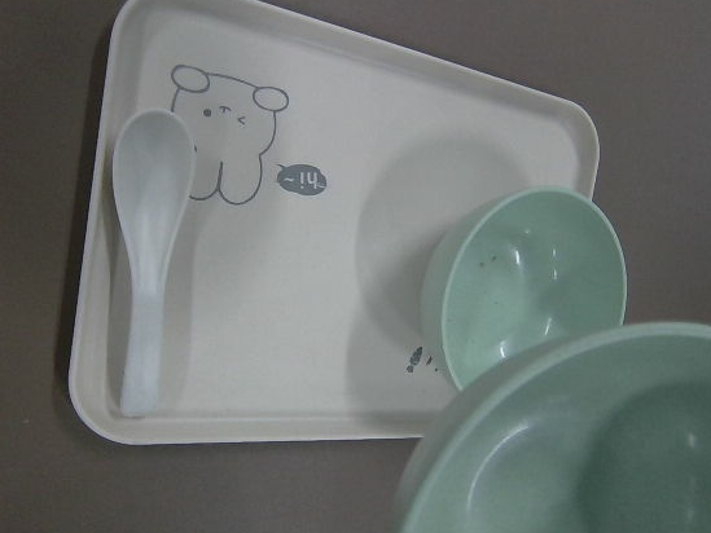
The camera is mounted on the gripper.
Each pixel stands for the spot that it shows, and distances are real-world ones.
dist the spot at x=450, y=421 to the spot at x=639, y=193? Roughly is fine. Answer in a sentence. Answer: I'd say 35 centimeters.
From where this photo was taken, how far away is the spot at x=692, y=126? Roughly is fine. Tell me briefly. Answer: Close to 46 centimeters.
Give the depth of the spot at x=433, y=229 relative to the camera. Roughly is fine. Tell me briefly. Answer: 37 centimeters, roughly.
